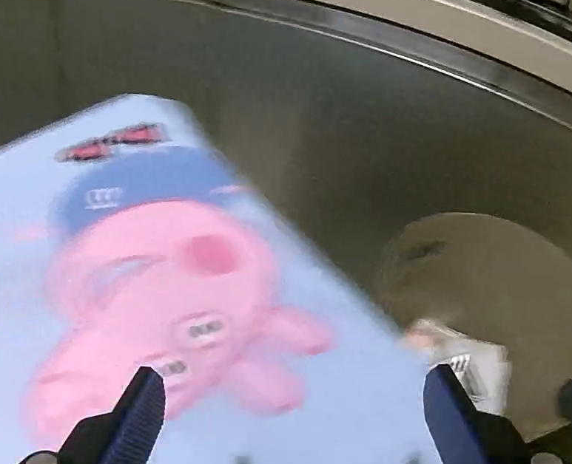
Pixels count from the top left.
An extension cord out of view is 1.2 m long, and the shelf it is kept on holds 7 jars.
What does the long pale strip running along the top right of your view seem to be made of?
It seems to be made of metal.

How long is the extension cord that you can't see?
1.2 m

I'm wondering how far the surface at <38, 444> is from the spot at pixel <522, 294>. Answer in centimetres. Format: JSON
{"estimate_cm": 42.3}

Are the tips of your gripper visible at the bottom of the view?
Yes, two dark gripper tips are visible at the bottom.

The blue cartoon-pig tablecloth at pixel <166, 309> — depth? Answer in centimetres. Format: JSON
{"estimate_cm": 25.0}

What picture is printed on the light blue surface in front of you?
A pink cartoon pig

camera to the spot at pixel <522, 294> longer than camera to the spot at pixel <374, 102>? Format: JSON
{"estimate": false}

